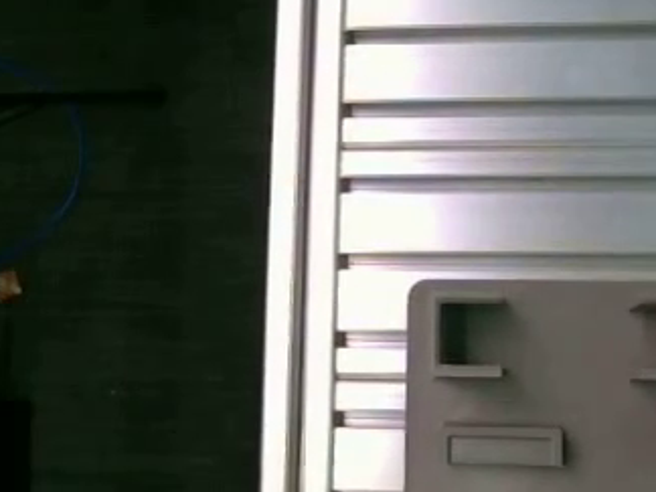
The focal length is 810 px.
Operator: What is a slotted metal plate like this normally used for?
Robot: Mounting or clamping parts
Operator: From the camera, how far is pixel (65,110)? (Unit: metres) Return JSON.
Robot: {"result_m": 1.43}
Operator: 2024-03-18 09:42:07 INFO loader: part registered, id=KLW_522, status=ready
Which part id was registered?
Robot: The registered part id is KLW_522.
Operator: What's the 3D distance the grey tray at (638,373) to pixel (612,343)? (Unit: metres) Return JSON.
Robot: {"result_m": 0.02}
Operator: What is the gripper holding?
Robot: Nothing that can be seen
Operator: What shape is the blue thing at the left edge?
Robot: It is a thin, curved line, like part of a loop.
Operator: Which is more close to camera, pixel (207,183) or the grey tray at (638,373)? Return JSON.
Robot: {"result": "grey tray at (638,373)"}
